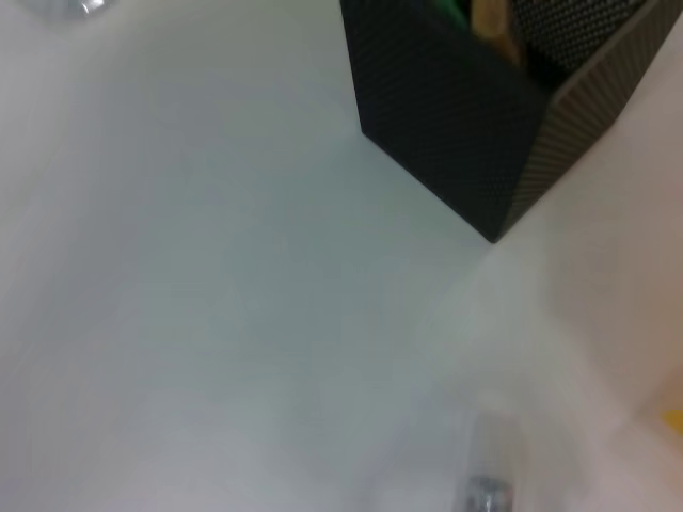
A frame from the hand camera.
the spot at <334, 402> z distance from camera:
22.6 cm
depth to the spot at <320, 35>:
27.7 cm
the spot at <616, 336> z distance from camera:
22.5 cm
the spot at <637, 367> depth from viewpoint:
22.1 cm
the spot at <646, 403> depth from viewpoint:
21.7 cm
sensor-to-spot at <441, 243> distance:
24.2 cm
